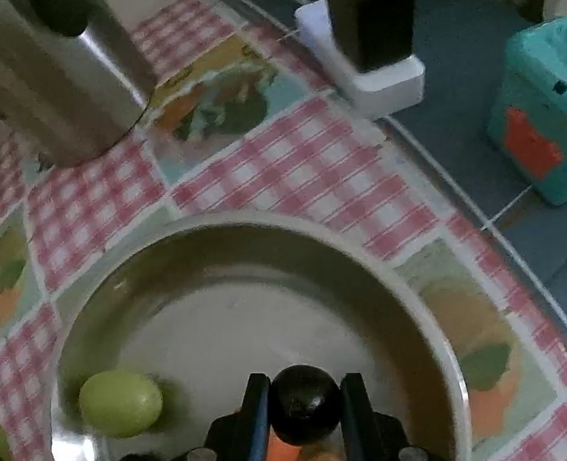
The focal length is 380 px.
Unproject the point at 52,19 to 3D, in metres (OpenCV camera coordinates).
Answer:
(-0.125, -0.120, 0.158)

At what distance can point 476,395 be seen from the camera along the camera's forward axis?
16.4 centimetres

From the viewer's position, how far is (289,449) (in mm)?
150

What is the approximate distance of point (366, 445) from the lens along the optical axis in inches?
3.03

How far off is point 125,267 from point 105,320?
0.119ft

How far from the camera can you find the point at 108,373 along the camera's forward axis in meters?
0.182

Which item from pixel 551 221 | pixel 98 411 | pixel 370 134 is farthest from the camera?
pixel 370 134

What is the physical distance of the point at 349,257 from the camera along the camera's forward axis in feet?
0.575

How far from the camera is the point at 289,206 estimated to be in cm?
22.9

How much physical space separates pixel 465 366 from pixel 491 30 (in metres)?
0.273

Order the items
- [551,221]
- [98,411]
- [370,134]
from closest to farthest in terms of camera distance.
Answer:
[98,411] → [551,221] → [370,134]

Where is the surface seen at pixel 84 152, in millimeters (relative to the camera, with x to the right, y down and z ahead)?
(-162, -69, 281)

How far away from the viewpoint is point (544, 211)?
19.4cm

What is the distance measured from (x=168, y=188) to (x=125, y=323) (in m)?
0.095

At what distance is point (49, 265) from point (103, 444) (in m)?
0.142

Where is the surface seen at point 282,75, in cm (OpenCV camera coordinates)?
(-0.1, -11.8, 27.4)

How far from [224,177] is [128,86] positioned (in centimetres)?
12.2

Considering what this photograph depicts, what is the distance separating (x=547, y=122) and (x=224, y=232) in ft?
0.584

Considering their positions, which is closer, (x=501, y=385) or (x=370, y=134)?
(x=501, y=385)

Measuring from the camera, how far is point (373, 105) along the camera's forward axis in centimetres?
23.4

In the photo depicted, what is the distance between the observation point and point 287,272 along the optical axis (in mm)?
201

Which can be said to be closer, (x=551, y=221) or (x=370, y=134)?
(x=551, y=221)

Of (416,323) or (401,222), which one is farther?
(401,222)
